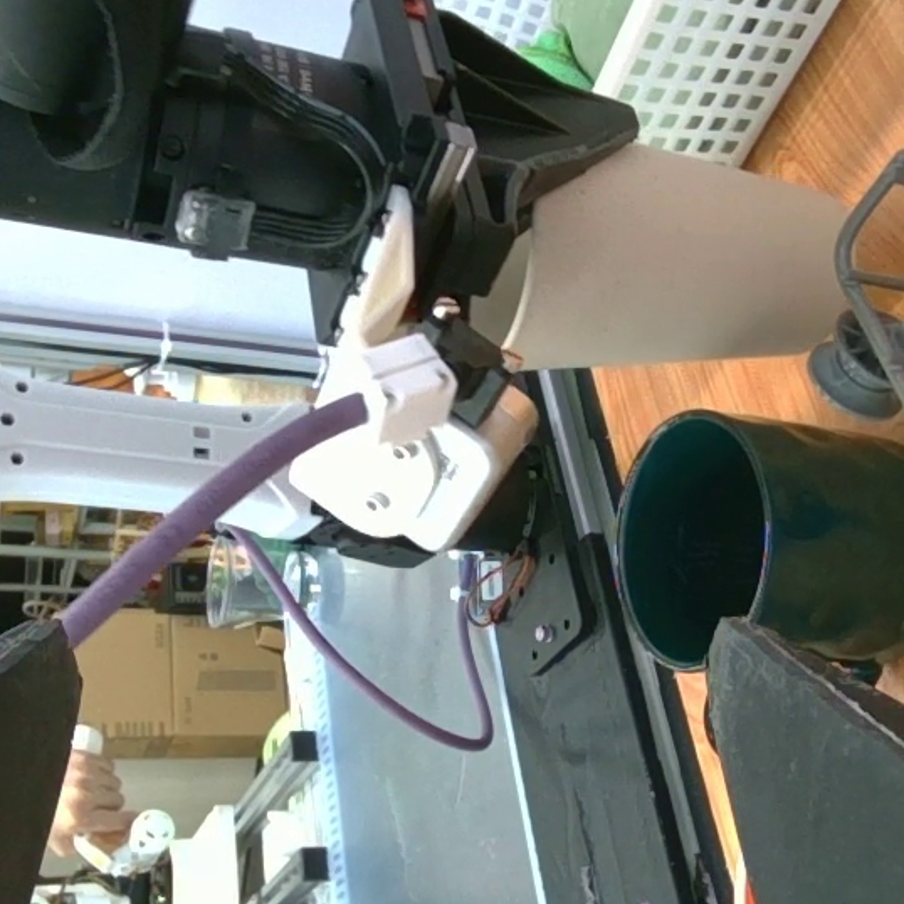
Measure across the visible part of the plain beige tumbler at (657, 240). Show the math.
True size ≈ 7.1 cm
Opposite edges: (652, 149), (665, 360)
Size in the image = √((665 - 652)² + (360 - 149)²) = 211 px
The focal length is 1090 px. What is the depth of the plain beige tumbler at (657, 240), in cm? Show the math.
Depth = focal length · true size / size in the image = 1090 · 7.1 / 211 = 36.7 cm
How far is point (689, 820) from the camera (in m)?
0.503
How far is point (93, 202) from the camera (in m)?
0.270
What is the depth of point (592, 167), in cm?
33.9
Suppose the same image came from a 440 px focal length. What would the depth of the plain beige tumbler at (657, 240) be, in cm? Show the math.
Depth = focal length · true size / size in the image = 440 · 7.1 / 211 = 14.8 cm
